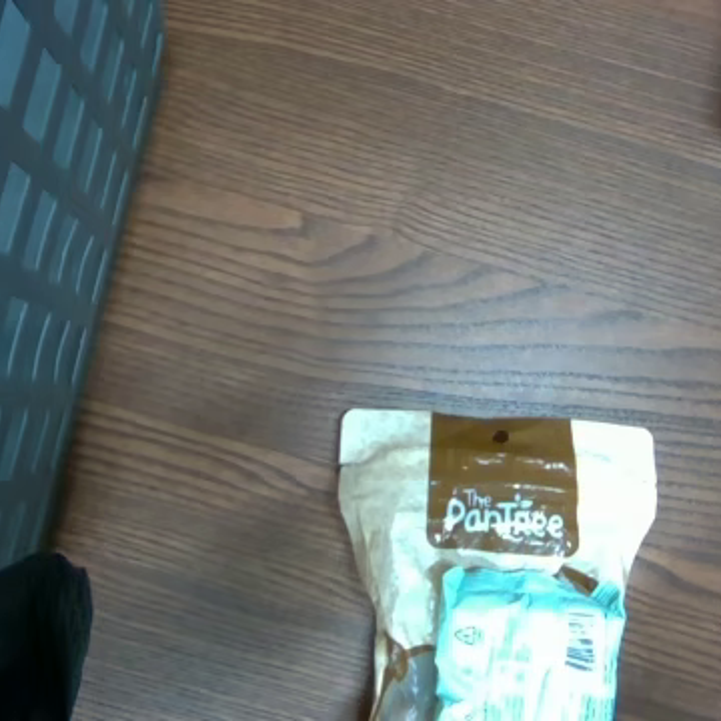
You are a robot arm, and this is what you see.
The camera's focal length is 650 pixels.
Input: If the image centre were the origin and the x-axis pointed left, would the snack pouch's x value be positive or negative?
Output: negative
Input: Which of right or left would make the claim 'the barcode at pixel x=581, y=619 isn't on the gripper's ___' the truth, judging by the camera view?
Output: left
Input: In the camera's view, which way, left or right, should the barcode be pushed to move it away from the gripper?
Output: right
